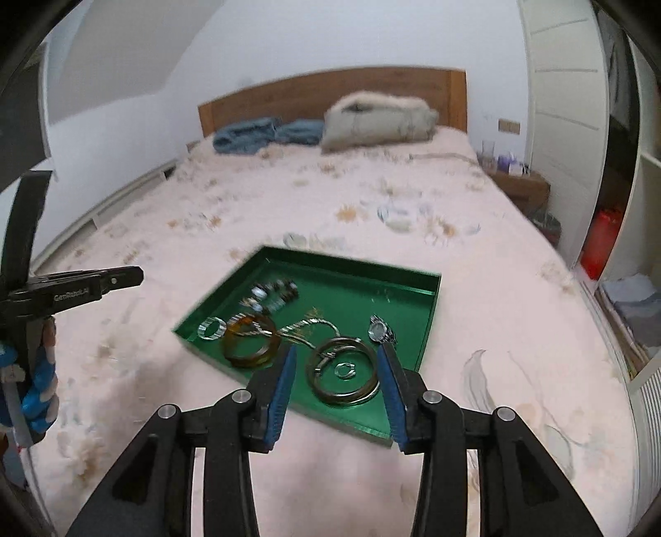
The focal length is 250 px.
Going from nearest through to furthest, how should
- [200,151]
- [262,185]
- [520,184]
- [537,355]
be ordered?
[537,355] → [262,185] → [520,184] → [200,151]

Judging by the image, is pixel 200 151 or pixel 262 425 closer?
pixel 262 425

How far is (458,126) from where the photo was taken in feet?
3.96

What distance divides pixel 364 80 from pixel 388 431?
166.2cm

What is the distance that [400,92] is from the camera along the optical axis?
117.4 centimetres

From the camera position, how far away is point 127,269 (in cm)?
18.1

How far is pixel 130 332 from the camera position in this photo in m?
0.33

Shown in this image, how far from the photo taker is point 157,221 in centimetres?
75.3

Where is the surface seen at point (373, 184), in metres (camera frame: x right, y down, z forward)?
(0.109, -0.285, 0.704)

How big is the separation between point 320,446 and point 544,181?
159.4 cm

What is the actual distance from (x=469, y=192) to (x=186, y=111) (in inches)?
83.80

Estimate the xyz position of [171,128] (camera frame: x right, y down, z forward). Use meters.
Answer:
(-1.432, -1.335, 1.577)

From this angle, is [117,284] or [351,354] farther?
[351,354]

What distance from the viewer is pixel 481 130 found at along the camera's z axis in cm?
121.5

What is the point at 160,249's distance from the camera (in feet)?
1.83

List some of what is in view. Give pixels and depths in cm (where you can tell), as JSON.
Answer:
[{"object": "watch", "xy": [380, 331], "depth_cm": 28.3}, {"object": "amber bangle", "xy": [231, 351]}, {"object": "metal bangles", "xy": [312, 372]}]

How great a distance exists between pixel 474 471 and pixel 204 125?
2.26 metres

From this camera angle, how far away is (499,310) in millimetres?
291
